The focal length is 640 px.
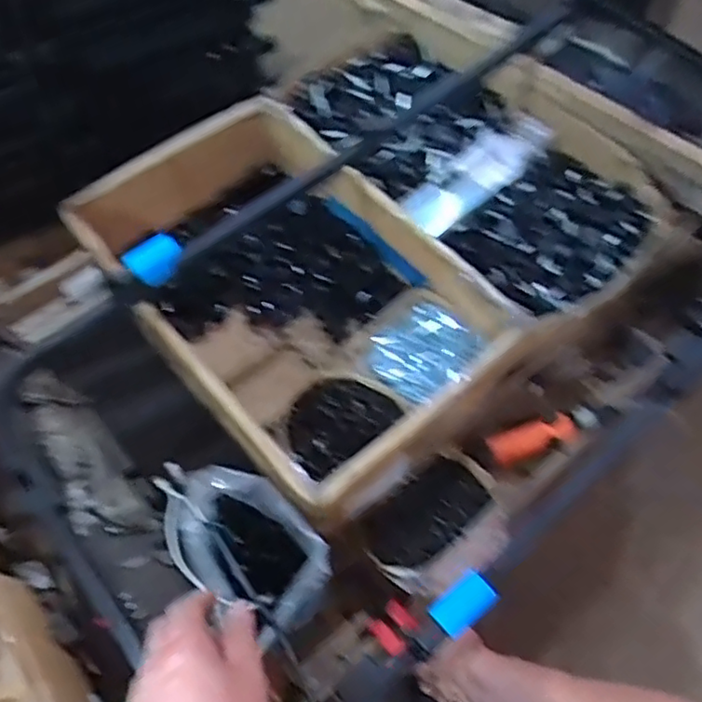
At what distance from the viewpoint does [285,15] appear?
1.635 metres

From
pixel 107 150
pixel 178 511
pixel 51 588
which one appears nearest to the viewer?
pixel 51 588

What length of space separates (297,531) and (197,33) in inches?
57.59

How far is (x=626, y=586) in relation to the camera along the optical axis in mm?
1589

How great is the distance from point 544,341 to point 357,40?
31.32 inches

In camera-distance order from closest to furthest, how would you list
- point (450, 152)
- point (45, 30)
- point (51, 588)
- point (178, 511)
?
point (51, 588)
point (178, 511)
point (450, 152)
point (45, 30)

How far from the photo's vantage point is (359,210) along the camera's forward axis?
0.941 meters

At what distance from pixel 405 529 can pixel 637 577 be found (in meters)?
1.051

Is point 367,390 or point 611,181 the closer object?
point 367,390

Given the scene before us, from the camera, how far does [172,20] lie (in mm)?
1642

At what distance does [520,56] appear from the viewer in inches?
41.29

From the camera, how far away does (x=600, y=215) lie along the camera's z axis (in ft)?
3.144

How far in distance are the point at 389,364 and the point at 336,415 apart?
0.343 feet

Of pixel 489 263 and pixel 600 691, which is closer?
pixel 600 691

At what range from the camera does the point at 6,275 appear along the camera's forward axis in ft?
6.116

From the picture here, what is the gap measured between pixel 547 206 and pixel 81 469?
2.524ft

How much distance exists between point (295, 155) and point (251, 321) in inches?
10.44

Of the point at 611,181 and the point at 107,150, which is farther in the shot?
the point at 107,150

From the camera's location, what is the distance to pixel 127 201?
0.901 meters

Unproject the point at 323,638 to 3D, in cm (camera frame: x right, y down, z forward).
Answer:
(-3.5, 36.6, 81.8)

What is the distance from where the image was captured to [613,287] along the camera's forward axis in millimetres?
901

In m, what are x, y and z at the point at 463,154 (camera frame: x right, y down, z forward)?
(0.189, -0.332, 1.081)

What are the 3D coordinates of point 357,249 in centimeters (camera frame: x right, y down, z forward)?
(1.1, -15.5, 97.4)
